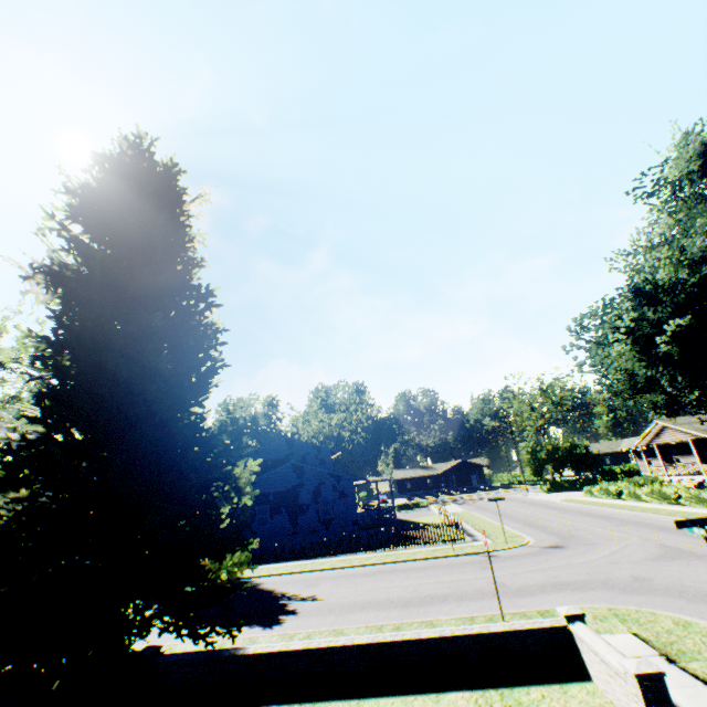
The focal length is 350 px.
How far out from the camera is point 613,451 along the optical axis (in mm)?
75688

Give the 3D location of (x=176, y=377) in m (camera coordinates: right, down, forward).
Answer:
(-4.87, 0.65, 9.72)

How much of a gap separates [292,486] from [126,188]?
2447 cm

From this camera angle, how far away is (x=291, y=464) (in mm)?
29719

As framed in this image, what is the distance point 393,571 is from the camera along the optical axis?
1716cm

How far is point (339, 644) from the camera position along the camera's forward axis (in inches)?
318

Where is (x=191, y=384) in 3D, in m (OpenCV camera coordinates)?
(-4.70, 0.91, 10.26)

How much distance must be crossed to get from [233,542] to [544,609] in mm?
9141

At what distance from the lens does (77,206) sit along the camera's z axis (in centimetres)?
1022

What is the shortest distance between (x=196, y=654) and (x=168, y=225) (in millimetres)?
11403

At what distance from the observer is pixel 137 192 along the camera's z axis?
10844 millimetres

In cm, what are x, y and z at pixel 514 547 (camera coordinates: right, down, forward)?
(858, 1034, 1886)

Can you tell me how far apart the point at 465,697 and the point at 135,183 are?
15.7 meters

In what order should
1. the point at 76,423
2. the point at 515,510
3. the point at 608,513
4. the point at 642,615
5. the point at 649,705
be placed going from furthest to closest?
1. the point at 515,510
2. the point at 608,513
3. the point at 642,615
4. the point at 76,423
5. the point at 649,705

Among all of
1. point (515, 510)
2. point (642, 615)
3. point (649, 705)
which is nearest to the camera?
point (649, 705)

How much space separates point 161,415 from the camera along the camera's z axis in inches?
368

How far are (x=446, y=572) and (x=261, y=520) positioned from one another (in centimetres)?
2597

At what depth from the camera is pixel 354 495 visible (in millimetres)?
29906

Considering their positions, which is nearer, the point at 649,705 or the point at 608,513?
the point at 649,705

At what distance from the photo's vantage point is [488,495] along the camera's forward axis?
57.6 meters

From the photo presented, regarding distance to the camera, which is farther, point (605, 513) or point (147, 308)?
point (605, 513)

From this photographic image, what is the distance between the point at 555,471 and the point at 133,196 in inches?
2313

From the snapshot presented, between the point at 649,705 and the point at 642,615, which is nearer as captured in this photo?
the point at 649,705
